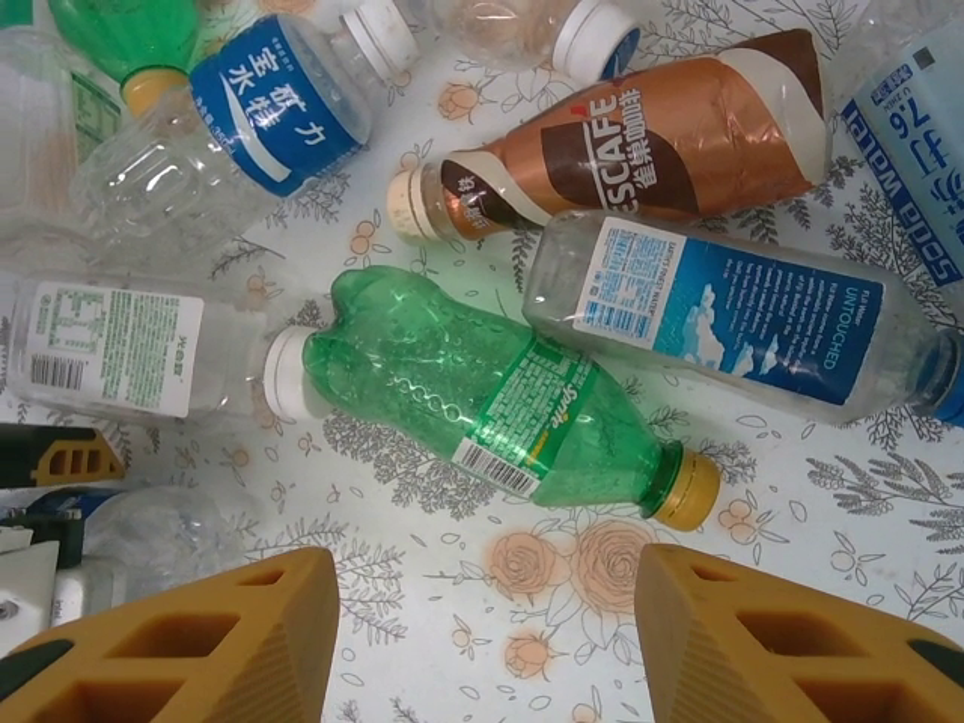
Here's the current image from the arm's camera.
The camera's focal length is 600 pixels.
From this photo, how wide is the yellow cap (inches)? roughly 0.7 inches
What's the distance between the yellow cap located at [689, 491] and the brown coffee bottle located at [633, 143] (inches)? roughly 4.8 inches
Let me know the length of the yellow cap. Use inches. roughly 1.1 inches
